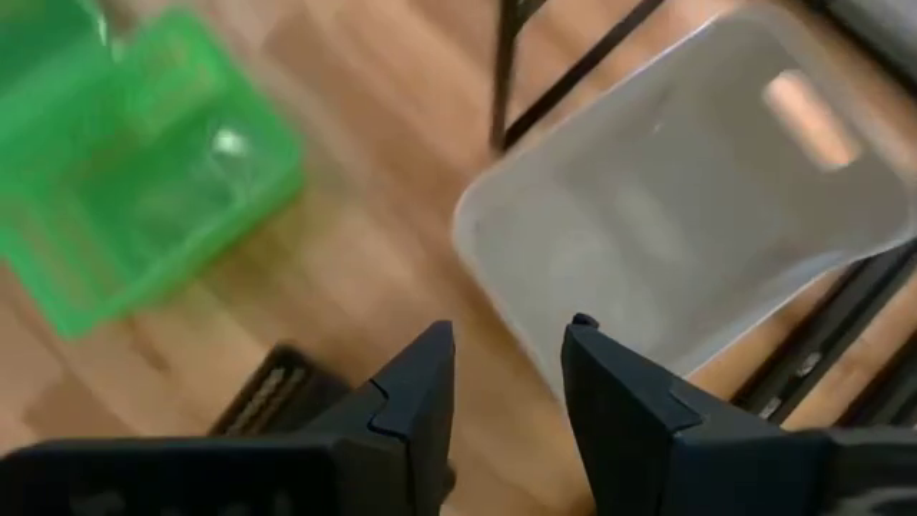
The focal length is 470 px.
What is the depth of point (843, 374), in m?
0.285
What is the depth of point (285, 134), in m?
0.251
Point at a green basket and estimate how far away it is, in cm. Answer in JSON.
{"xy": [164, 169], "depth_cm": 29.5}
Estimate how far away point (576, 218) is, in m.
0.303
